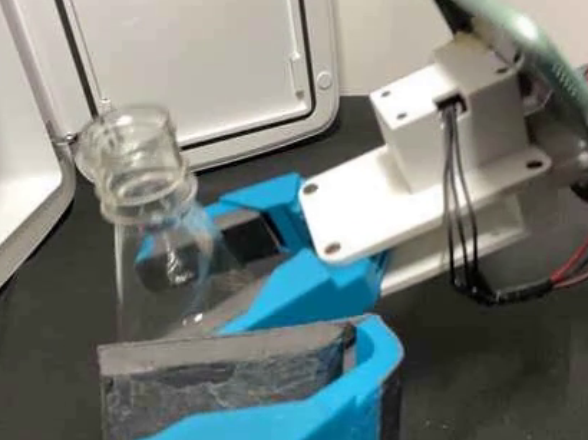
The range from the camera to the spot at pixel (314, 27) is 63.2 centimeters.
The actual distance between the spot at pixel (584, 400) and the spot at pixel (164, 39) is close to 45.3 centimeters.
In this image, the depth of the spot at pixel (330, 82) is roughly 65.8 centimeters.
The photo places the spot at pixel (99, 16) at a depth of 56.2 centimeters.
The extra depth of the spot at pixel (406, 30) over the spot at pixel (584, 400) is 40.3 centimeters.
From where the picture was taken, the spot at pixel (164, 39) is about 58.8 centimeters away.
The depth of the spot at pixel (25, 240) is 52.2 centimeters.
